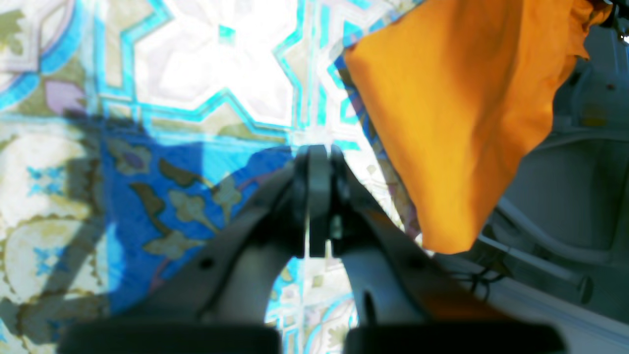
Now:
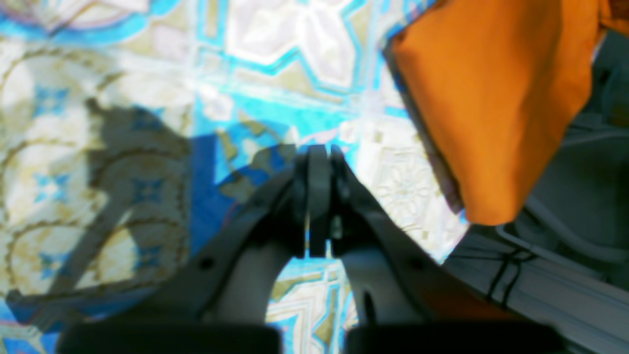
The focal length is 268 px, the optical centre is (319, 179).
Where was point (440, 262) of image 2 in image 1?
hidden
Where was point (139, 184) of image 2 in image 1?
[42, 253]
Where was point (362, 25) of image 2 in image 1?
[299, 61]
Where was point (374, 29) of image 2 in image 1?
[313, 64]
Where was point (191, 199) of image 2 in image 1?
[108, 262]
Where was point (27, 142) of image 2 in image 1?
out of view
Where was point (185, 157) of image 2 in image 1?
[96, 218]
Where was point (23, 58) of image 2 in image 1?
out of view
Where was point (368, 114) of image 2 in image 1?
hidden
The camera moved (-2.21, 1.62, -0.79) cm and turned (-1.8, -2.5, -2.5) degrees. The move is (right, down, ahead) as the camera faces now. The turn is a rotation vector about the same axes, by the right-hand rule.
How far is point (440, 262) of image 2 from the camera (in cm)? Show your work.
Same point in image 1: hidden, so can't triangulate
Estimated depth: about 21.1 cm
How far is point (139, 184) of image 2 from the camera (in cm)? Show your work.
Same point in image 1: (42, 253)
Lens distortion: small
Corrected for the turn = (42, 253) rotated by (1.8, 2.5, 2.5) degrees = (64, 230)
Parallax in x = 64 - 139 = -75 px
Pixels from centre = 64 - 319 = -255 px
Depth = (focal length * move right - pixels from centre * move ahead) / parallax = (268 * (-2.21) - (-255) * (-0.79)) / (-75) = (-592.28 - 201.45) / (-75) = -793.73 / (-75) = 10.6 cm
